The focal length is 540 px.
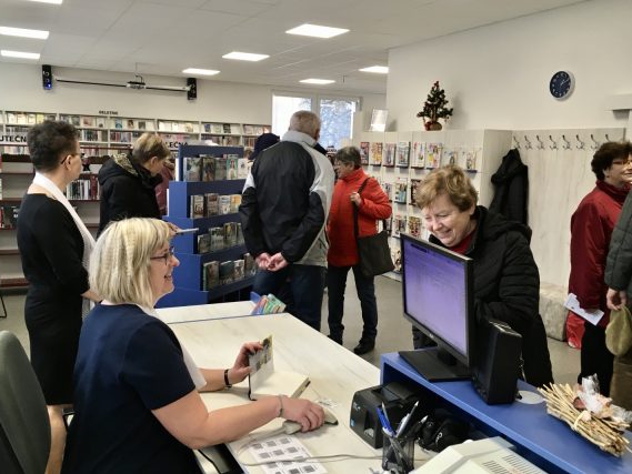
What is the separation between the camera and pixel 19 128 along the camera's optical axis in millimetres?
10415

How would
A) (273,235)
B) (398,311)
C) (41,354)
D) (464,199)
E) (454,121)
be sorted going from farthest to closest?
(454,121)
(398,311)
(273,235)
(41,354)
(464,199)

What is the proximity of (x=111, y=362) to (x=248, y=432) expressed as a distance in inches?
16.8

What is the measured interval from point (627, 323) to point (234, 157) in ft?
9.86

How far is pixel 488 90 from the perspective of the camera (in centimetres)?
608

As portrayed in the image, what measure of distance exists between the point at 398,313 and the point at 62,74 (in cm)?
869

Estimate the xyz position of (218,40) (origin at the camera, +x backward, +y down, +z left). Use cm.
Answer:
(-746, -274, 136)

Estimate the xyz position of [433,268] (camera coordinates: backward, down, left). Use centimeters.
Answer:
(-150, 9, -33)

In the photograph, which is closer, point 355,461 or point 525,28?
point 355,461

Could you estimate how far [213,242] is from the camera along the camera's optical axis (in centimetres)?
398

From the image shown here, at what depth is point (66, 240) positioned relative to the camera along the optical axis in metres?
2.23

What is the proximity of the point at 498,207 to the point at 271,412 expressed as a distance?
183 inches

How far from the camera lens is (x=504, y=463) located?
111 cm

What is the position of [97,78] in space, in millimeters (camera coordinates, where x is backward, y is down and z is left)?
(-10842, -3221, 4439)

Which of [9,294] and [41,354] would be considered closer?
[41,354]

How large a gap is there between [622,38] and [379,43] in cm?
330

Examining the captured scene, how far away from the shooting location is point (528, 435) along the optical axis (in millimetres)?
1159

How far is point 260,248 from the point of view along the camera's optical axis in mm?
3405

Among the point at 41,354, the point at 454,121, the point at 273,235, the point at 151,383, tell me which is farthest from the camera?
the point at 454,121

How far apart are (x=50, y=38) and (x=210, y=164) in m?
5.24

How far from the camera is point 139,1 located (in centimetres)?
561

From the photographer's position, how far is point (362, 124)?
7565mm

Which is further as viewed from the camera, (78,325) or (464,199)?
(78,325)
